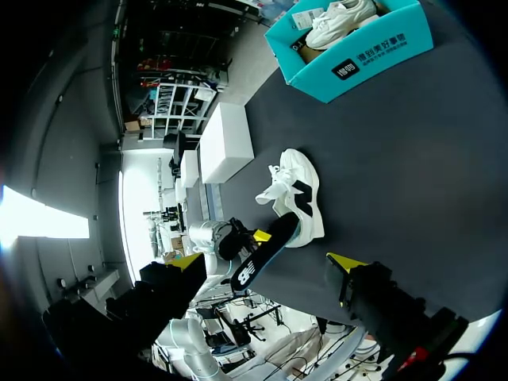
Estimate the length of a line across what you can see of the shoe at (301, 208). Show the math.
Physical span ≈ 25.8 cm
Endpoints: (273, 165), (319, 237)
Span in pixels = √((319 - 273)² + (237 - 165)²) = 85 px
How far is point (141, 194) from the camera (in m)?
3.747
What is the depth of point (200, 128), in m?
4.239
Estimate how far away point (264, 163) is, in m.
0.668
